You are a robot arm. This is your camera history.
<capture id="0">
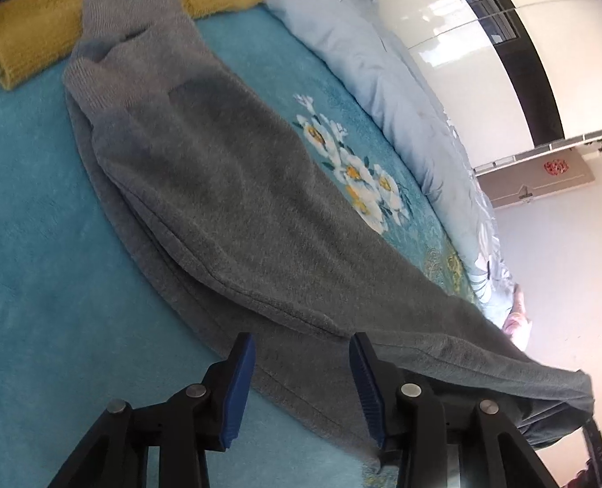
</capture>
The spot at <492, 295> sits 62.0 centimetres from the camera.
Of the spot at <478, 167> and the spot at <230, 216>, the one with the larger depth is the spot at <478, 167>.
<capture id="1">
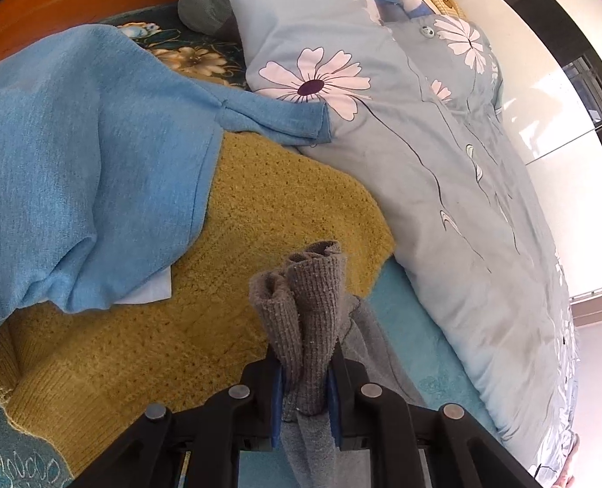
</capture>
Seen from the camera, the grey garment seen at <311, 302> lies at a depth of 9.6 centimetres.
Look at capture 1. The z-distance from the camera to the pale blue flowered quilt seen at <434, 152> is 33.6 centimetres.
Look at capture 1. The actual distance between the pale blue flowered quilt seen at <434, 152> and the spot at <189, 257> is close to 33.8 centimetres.
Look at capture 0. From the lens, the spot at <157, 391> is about 11.1 centimetres away.
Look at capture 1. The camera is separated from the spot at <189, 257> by 17.4 centimetres.
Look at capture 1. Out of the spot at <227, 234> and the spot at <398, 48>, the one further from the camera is the spot at <398, 48>.
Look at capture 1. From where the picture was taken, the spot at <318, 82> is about 28.4 centimetres away.
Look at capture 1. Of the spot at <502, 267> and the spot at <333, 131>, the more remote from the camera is the spot at <502, 267>.
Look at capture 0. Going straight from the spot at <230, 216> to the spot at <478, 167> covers 212.7 centimetres.
